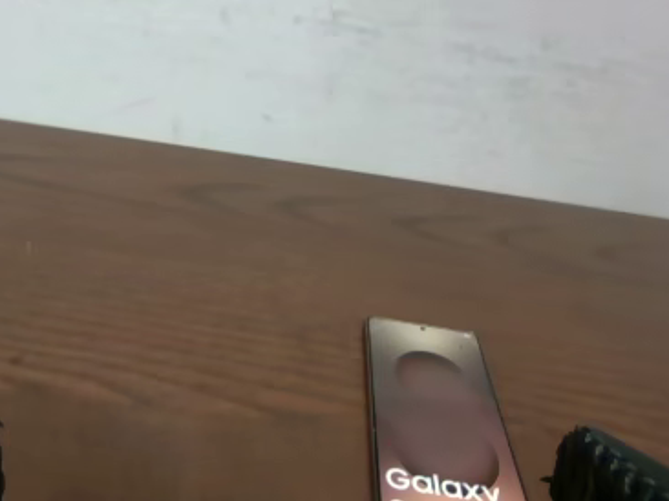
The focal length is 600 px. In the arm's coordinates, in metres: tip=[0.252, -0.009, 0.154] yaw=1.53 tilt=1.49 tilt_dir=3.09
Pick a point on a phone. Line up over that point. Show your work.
Phone: pixel (450, 494)
Spot straight below the gripper: below the image
Offset right in the image ≈ 0.116 m
Offset up in the image ≈ 0.128 m
Image right, in the arm's axes = (cos(yaw), sin(yaw)) = (cos(1.53), sin(1.53)) = (0.041, 0.999)
Image up, in the arm's axes = (-sin(yaw), cos(yaw)) = (-0.999, 0.041)
Move = offset right × image right + offset up × image up = 0.116 × (0.041, 0.999) + 0.128 × (-0.999, 0.041) = (-0.123, 0.121) m
Target = tip + move = (0.252, -0.009) + (-0.123, 0.121) = (0.129, 0.112) m
Length of the move = √((-0.123)² + 0.121²) = 0.173 m
Already lined up (within 0.02 m)? 0.173 ≥ 0.02, so no
